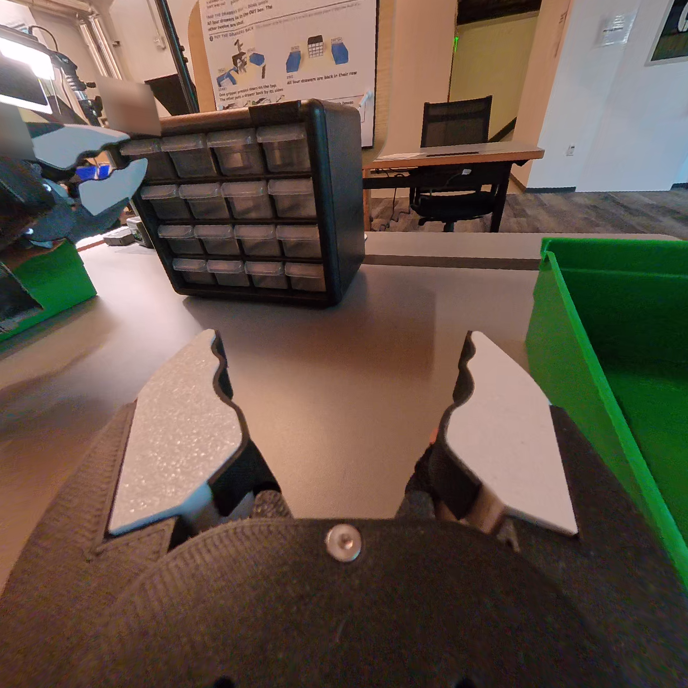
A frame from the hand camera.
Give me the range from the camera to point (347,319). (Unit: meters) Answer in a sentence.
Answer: The distance between the camera and point (347,319) comes out to 0.362 m.
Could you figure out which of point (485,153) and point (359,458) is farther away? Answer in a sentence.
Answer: Looking at point (485,153) and point (359,458), the one further back is point (485,153).
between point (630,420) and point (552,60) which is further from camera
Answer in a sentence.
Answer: Looking at point (630,420) and point (552,60), the one further back is point (552,60).
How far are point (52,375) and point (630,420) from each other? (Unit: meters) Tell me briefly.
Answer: Straight-line distance, point (52,375) to point (630,420): 0.544 m.
